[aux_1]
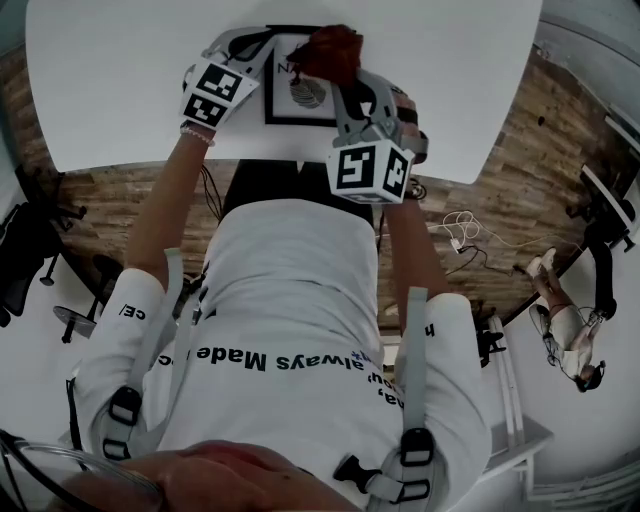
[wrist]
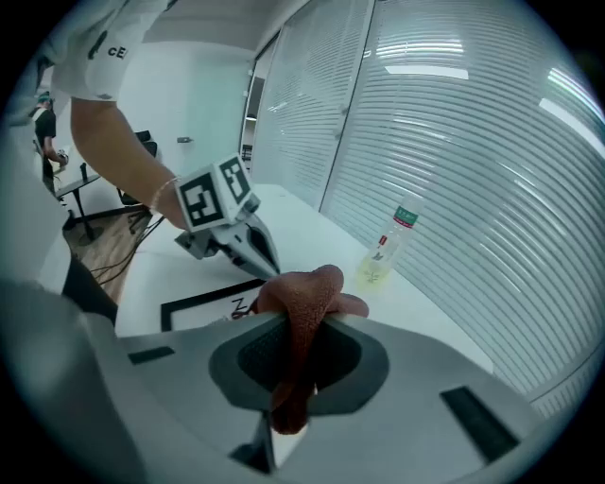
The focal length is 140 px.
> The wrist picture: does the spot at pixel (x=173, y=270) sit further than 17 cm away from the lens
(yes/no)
yes
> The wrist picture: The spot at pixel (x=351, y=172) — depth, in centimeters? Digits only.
48.4
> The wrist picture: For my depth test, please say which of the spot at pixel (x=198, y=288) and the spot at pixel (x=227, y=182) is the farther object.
spot at pixel (x=198, y=288)
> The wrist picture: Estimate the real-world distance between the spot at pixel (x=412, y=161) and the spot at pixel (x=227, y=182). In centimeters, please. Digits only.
44.9
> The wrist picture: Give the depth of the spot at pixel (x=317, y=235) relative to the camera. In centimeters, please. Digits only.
43.3
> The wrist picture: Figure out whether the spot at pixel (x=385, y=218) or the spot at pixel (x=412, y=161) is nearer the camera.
spot at pixel (x=412, y=161)
